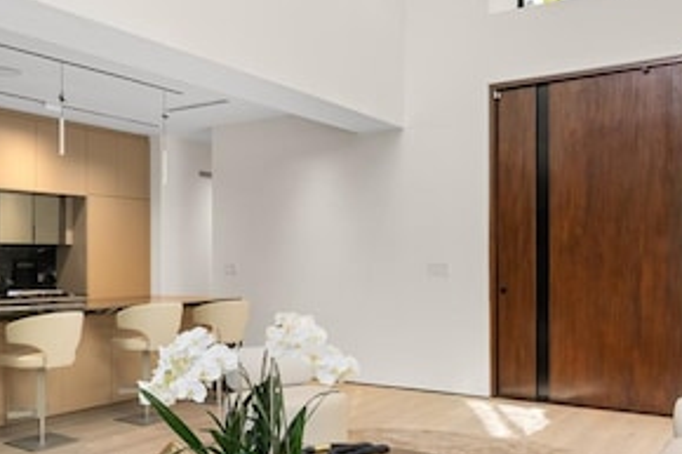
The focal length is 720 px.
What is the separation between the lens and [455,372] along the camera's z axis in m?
6.23

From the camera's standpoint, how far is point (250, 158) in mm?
7537

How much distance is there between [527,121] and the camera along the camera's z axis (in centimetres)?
600

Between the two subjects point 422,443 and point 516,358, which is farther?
point 516,358

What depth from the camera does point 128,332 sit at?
17.5 feet

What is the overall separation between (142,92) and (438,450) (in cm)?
389

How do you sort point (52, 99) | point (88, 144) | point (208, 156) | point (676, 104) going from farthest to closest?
point (208, 156) > point (88, 144) > point (52, 99) > point (676, 104)

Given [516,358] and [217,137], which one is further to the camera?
[217,137]

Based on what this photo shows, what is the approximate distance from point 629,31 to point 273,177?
3.47 meters

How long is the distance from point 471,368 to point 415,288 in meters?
0.85

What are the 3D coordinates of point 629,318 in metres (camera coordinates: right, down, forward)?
(2.15, 0.70, 5.53)

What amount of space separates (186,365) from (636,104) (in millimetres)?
4639

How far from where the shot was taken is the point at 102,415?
522 centimetres

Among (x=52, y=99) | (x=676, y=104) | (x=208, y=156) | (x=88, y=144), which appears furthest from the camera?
(x=208, y=156)

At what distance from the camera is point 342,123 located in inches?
247

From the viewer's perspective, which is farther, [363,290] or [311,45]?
[363,290]

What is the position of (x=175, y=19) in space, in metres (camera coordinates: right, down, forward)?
(-0.93, -1.14, 4.01)

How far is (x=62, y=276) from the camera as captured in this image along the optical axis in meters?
7.83

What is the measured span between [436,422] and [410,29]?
11.3 ft

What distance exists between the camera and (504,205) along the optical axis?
6.08 meters

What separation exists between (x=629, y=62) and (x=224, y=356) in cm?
467

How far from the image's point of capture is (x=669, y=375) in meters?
5.36

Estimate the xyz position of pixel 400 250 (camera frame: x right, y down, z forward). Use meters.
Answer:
(0.53, 0.22, 6.54)
